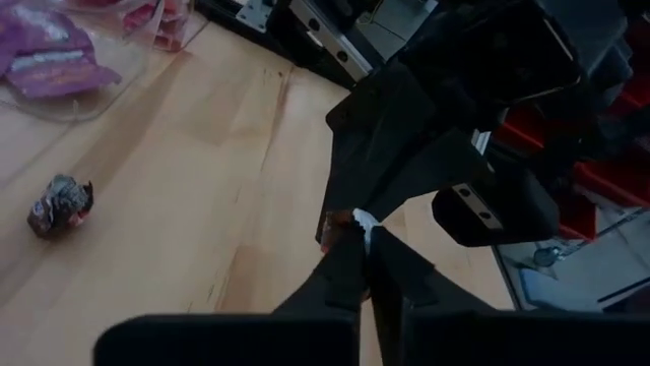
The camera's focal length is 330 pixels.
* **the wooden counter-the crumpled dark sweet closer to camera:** crumpled dark sweet
